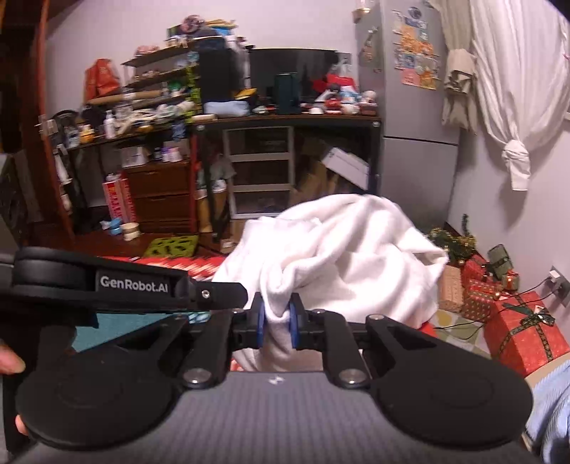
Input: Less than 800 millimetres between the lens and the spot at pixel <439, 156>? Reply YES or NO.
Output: NO
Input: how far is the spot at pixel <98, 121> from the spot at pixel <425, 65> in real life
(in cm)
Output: ~211.5 centimetres
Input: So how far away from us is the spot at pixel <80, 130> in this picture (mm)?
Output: ~1502 millimetres
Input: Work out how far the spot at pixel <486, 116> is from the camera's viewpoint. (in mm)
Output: ~876 millimetres
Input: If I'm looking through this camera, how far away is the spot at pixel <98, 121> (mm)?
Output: ~1465 millimetres
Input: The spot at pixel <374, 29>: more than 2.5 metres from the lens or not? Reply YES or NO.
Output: NO
